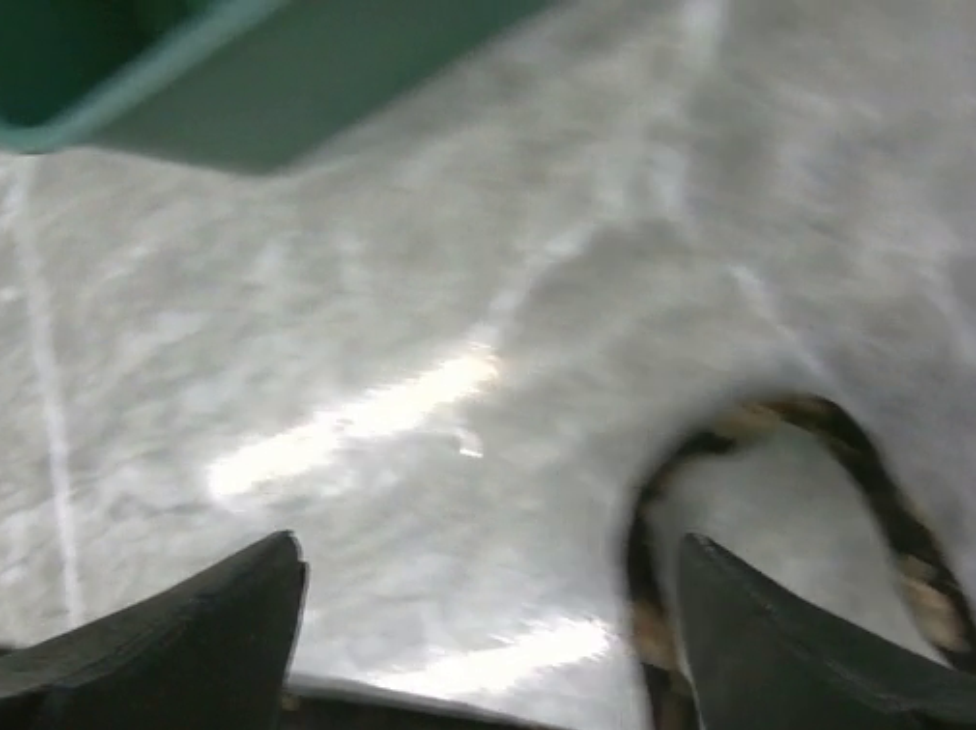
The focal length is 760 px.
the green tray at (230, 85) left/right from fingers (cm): 5.7 to the left
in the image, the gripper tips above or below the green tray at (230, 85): below
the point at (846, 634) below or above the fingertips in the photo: below
